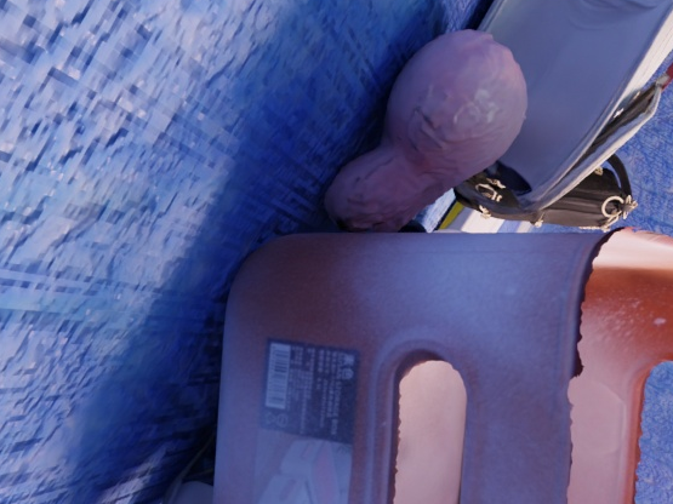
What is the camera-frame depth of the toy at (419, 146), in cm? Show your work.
Edges: (488, 34), (356, 231)
Real span across the view ≈ 10.3 cm
Apparent span = √((488 − 356)² + (231 − 34)²) = 237 px
Focal length ≈ 1110 px
Depth = focal length × real span ÷ apparent span = 1110 × 10.3 ÷ 237 = 48.2 cm
